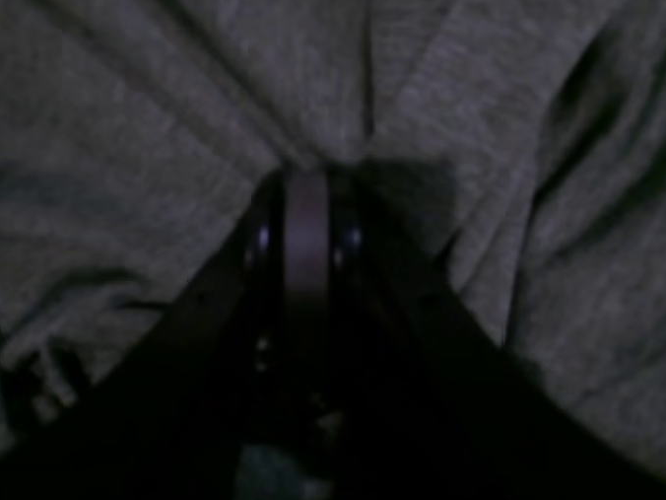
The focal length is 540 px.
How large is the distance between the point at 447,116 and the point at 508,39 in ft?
0.06

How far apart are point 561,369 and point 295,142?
72 mm

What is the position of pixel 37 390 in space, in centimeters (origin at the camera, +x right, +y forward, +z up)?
(-7.6, 13.5, -3.6)

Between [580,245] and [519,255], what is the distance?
0.01m

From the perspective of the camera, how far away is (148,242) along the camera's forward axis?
121 millimetres

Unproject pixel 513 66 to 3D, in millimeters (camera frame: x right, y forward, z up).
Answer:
(33, 100, 33)

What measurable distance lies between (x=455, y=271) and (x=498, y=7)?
5.0 centimetres

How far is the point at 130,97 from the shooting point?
114 millimetres

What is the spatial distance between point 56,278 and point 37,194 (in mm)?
20

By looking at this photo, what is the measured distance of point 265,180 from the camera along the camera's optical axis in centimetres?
11.0

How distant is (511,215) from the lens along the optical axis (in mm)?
106

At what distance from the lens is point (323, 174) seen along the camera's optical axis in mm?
108

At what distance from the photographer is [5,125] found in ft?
0.40

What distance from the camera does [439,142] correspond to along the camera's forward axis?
104 millimetres

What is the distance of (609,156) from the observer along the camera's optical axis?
0.335 feet

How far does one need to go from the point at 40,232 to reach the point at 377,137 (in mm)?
81

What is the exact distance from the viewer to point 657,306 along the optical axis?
108 mm

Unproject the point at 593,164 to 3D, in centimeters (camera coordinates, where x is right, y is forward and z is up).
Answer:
(4.9, 10.3, 1.6)
